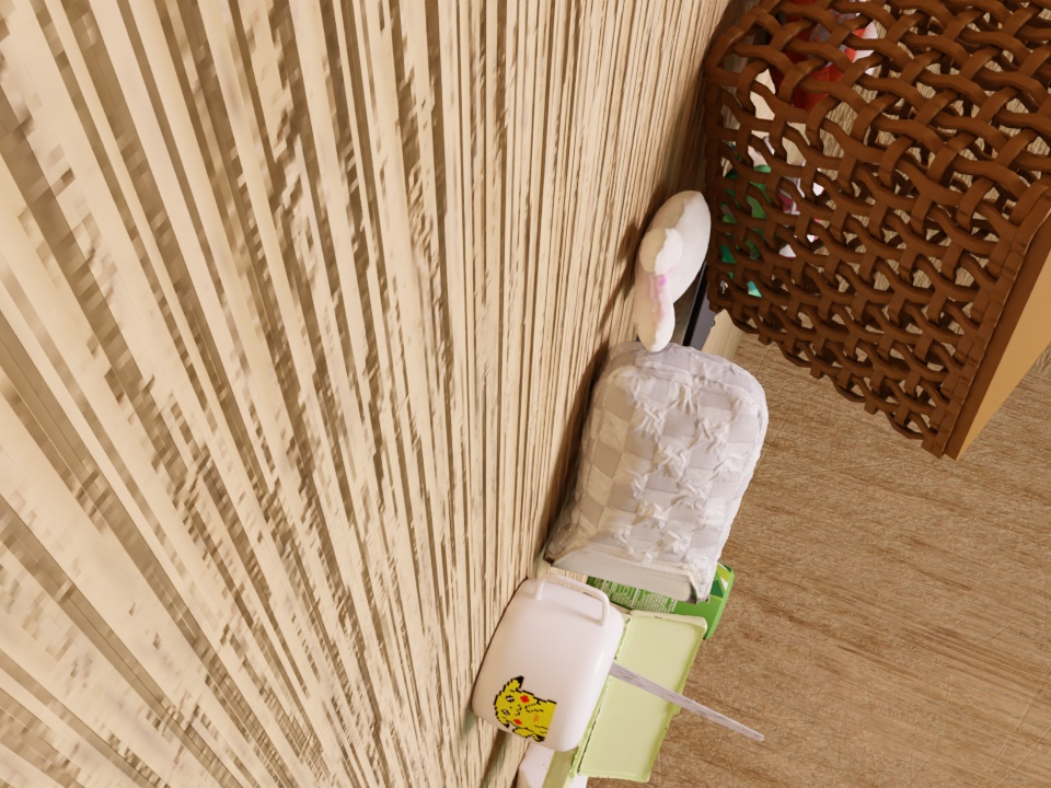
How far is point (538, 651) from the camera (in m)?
0.586
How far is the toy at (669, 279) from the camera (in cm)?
58.4
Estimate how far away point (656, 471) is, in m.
0.577
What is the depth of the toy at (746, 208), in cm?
84.6
